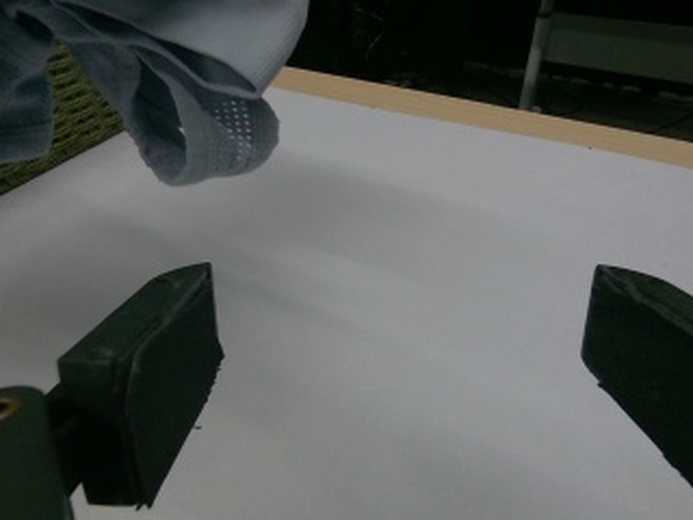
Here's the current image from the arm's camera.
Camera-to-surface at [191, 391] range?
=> Approx. 8.3 cm
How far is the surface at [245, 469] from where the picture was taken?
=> Approx. 20.1 cm
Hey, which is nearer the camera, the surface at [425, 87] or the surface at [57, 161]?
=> The surface at [57, 161]
